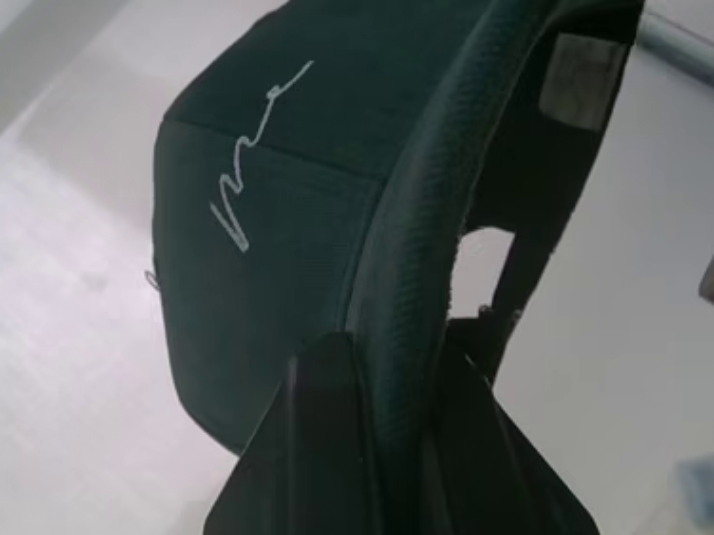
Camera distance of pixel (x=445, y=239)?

around 7.8 centimeters

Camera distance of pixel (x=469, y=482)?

around 6.7 centimeters

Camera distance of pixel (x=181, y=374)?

around 20.0 centimeters

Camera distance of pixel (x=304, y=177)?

around 15.9 centimeters

